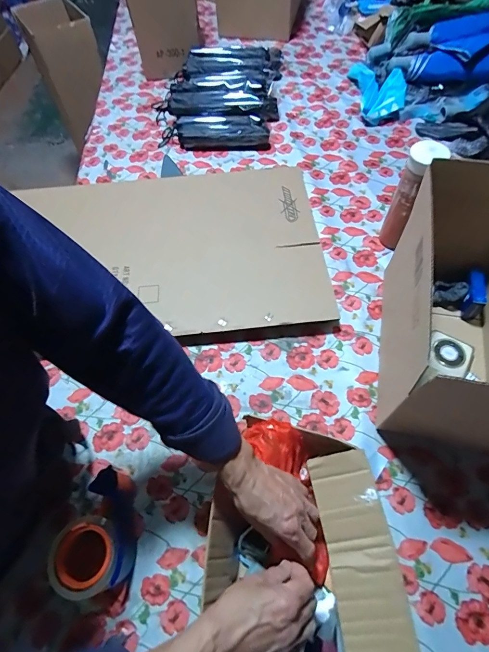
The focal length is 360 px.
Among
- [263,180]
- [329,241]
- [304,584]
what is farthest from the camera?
[263,180]

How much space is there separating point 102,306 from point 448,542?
581mm

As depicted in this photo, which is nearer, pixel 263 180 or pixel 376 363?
pixel 376 363

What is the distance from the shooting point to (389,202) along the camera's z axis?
2.912 ft

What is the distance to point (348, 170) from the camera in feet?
3.085

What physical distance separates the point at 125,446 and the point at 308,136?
934 mm

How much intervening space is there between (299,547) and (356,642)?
0.116 meters

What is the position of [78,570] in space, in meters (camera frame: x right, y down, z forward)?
(-0.242, 0.356, 0.524)

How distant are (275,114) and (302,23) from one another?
647 millimetres

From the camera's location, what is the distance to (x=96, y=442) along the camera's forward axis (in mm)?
614

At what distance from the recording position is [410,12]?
1095 millimetres

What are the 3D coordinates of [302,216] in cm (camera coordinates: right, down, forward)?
(13.0, -24.7, 81.8)

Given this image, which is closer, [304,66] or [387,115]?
[387,115]

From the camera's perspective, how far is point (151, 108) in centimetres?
111.3

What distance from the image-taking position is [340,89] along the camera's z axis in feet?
3.715

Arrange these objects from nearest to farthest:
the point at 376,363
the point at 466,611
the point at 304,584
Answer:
1. the point at 304,584
2. the point at 466,611
3. the point at 376,363

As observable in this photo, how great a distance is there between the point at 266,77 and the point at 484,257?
0.780m

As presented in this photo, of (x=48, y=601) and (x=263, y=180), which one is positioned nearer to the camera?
(x=48, y=601)

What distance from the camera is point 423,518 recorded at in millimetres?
547

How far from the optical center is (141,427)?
62.6 centimetres

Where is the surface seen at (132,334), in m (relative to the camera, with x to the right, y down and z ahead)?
(-0.113, 0.008, 0.362)

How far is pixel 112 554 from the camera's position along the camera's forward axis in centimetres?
49.2

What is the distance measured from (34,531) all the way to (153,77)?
1290 mm
